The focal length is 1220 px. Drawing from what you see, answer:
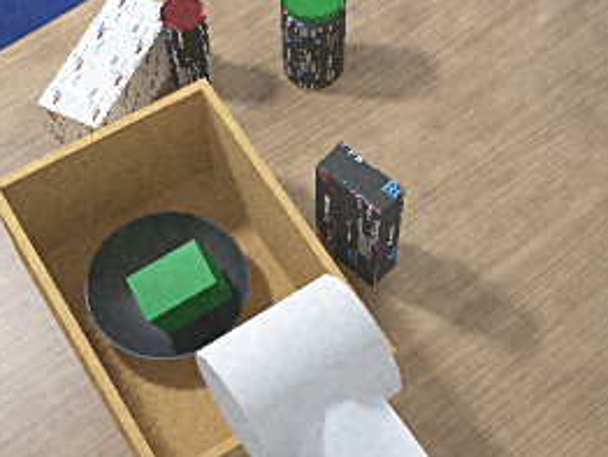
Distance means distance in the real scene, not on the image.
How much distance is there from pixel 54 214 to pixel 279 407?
1.994 ft

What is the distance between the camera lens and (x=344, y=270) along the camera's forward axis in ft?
4.662

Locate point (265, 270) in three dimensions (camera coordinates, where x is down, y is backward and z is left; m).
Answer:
(0.048, -1.419, 0.044)

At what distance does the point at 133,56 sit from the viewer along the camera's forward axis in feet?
4.767

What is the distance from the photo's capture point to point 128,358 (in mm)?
1369

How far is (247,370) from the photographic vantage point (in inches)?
33.52

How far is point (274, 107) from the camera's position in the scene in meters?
1.527

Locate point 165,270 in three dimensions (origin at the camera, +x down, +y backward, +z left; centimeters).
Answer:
(4.5, -131.8, 14.8)

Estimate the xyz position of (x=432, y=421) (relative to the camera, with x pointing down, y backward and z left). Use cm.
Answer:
(21.2, -133.4, -14.1)

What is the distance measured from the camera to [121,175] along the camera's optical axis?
4.554ft

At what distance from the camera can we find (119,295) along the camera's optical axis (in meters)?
1.396

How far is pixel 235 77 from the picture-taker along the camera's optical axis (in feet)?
5.082

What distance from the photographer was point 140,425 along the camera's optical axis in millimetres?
1332
